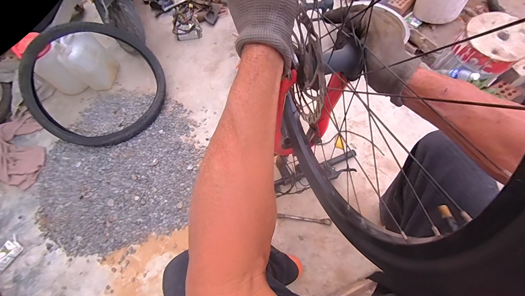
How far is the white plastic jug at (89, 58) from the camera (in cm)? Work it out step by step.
Edges: (60, 37), (111, 87)
Real size: about 36.2 cm
Size in the image = sqrt((111 - 60)^2 + (87 - 37)^2) = 71 px
Focal length: about 230 px
Distance from the camera = focal length * real size / size in the image = 230 * 36.2 / 71 = 117.3 cm
